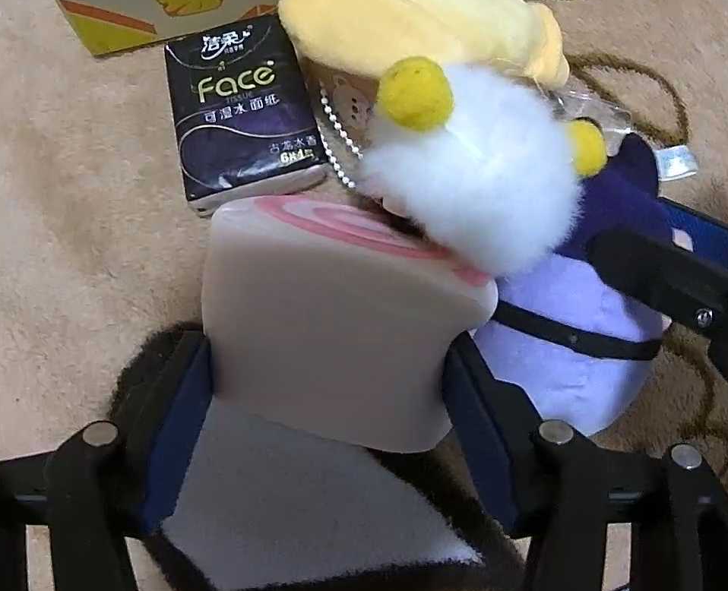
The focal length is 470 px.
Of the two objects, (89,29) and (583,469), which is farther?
(89,29)

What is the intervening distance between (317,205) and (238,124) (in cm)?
4.6

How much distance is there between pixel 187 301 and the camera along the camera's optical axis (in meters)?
0.147

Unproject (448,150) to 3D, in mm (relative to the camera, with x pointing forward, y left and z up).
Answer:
(96, -18, 30)

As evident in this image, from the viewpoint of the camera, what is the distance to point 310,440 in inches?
5.88

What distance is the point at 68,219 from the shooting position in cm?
14.2

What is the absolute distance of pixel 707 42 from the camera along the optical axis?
0.649ft

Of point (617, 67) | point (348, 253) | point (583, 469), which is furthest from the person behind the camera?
point (617, 67)

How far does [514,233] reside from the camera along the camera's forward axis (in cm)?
10.3

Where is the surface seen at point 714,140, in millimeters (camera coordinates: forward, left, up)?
(188, -190, 72)

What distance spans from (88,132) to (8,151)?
38mm

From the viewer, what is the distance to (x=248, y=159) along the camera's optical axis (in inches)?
5.40

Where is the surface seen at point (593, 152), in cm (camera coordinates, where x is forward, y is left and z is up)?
(11.2, -6.3, 3.6)

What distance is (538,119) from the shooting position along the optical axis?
0.331 feet

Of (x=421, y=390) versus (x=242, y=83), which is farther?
(x=242, y=83)

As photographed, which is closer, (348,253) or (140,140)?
(348,253)

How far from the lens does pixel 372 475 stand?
0.152 meters

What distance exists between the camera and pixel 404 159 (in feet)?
0.322

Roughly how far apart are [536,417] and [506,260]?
39 millimetres

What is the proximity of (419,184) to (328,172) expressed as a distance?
0.064 metres

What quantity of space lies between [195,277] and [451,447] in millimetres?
105

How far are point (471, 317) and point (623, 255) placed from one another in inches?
1.92

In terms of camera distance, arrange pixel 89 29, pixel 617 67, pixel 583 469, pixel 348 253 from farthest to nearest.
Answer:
pixel 617 67 → pixel 89 29 → pixel 348 253 → pixel 583 469
